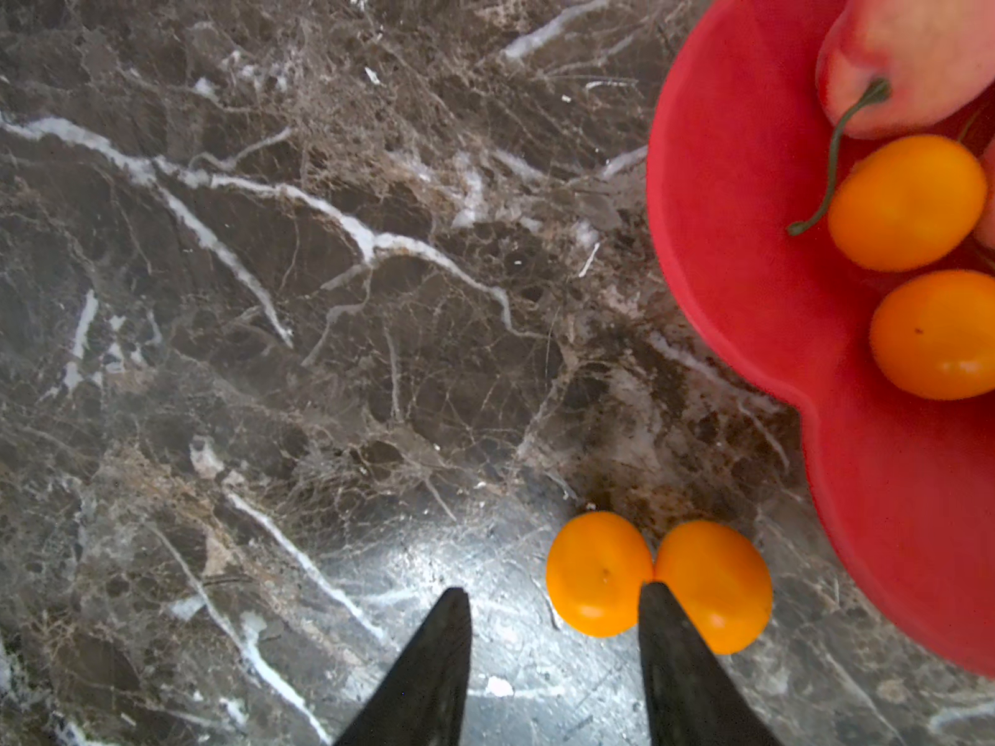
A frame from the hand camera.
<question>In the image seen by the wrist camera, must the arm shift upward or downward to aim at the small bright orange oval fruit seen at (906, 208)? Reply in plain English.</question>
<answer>Up, toward the small bright orange oval fruit seen at (906, 208).</answer>
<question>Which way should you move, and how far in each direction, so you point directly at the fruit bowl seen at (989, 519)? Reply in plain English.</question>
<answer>4.3 inches to the right and 0.4 inches up, then it's aligned.</answer>
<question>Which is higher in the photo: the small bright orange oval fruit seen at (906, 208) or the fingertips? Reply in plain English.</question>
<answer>The small bright orange oval fruit seen at (906, 208) is higher in the photo.</answer>
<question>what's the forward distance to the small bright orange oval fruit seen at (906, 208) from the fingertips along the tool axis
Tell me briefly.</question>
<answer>It's 2.1 inches.</answer>
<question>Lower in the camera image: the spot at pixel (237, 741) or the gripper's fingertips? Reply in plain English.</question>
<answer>The spot at pixel (237, 741) is lower in the camera image.</answer>
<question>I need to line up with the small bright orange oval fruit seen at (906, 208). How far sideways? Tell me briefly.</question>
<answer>Should be 3.5 inches to the right.</answer>
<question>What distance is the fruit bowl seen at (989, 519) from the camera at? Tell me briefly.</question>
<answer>Close to 4.2 inches.</answer>
